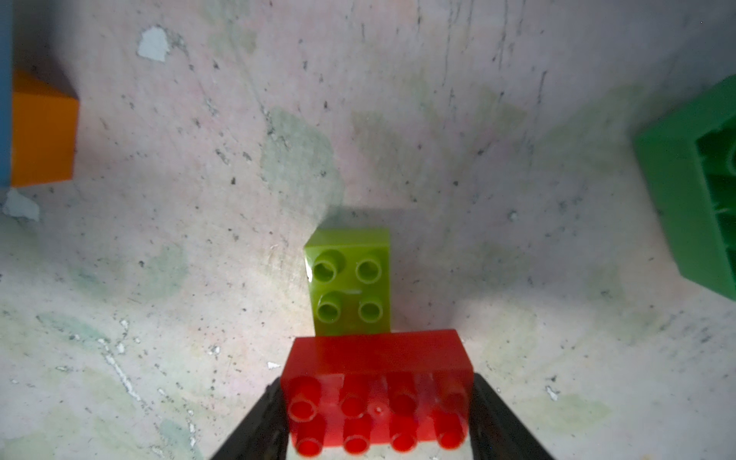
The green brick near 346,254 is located 4.7 cm from the end effector's fingertips.
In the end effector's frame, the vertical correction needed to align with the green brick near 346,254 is 4.4 cm up.
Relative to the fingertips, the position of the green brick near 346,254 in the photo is higher.
